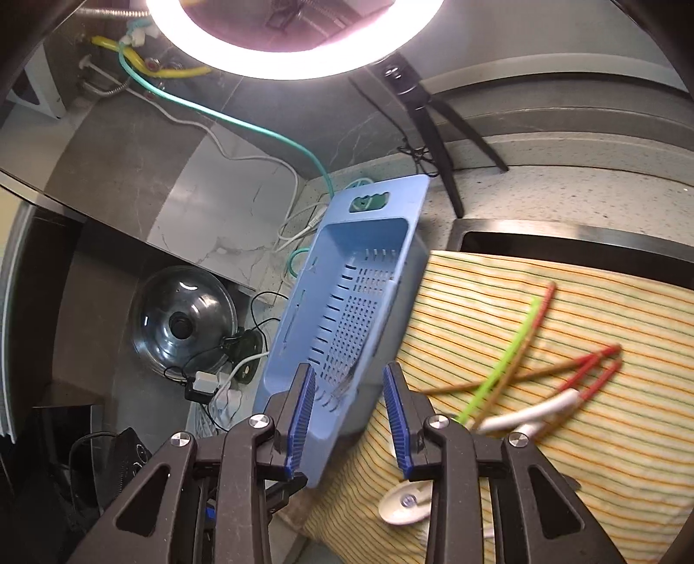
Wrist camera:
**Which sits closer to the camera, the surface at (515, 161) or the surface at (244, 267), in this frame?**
The surface at (515, 161)

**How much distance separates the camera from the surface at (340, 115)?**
14 in

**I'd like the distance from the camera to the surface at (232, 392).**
22 in

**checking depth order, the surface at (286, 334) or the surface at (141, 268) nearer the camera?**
The surface at (286, 334)

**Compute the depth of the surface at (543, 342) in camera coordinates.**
7 in

